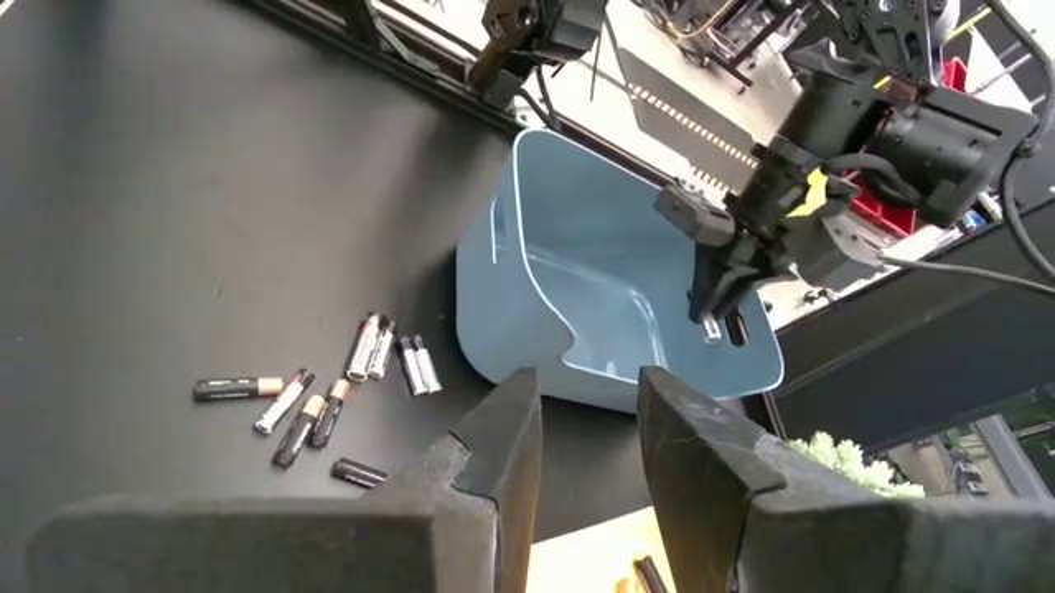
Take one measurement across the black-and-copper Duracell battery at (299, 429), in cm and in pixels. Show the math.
Actual size: about 4.5 cm
Edge pixels: (278, 466), (319, 395)
Size in pixels = sqrt((319 - 278)^2 + (466 - 395)^2) = 82 px
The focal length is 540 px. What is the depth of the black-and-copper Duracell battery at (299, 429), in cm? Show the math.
Depth = focal length * actual size / size in pixels = 540 * 4.5 / 82 = 29.6 cm
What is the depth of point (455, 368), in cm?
40.5
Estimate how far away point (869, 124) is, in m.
0.356
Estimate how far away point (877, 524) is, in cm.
4.0
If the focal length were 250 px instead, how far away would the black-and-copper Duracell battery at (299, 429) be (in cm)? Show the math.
Depth = focal length * actual size / size in pixels = 250 * 4.5 / 82 = 13.7 cm
